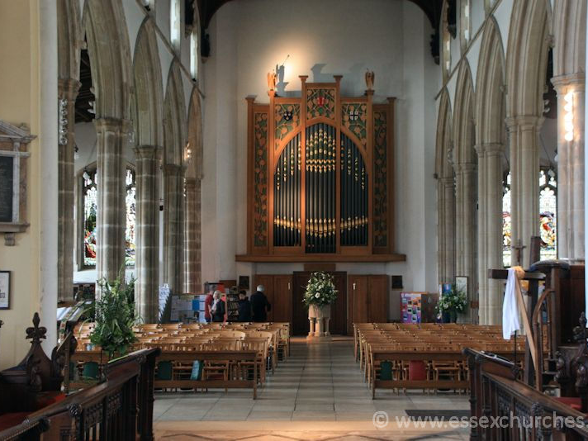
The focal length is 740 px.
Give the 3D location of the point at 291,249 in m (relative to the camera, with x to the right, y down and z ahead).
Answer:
(-0.08, 0.87, 21.79)

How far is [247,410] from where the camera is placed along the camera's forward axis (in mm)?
8660

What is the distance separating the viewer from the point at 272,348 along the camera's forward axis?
1230 cm

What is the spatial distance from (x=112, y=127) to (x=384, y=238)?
1041 cm

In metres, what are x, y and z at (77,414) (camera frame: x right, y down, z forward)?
(-1.24, 1.11, 4.24)

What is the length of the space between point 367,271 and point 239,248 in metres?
3.92

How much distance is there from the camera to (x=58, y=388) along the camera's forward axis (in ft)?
22.0

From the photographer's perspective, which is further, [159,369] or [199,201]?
[199,201]

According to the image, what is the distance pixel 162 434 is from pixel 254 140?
1581cm

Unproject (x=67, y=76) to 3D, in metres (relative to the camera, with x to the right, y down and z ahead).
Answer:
(-3.46, -2.20, 11.31)

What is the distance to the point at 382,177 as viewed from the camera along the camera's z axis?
72.4 ft

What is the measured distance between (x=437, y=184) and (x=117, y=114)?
11.0 metres

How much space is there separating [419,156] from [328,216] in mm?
3289

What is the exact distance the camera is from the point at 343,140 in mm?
21962

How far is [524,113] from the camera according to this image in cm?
1381

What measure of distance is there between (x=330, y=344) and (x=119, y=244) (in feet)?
19.9

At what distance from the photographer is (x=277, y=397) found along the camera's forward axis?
9615mm

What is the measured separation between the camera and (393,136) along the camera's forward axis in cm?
2211

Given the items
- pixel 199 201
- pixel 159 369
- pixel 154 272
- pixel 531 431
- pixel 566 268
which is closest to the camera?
pixel 531 431

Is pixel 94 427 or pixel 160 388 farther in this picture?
pixel 160 388

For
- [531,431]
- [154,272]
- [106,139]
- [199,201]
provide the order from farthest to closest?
[199,201] → [154,272] → [106,139] → [531,431]

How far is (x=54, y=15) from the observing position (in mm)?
7172

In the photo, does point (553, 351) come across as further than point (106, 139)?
No
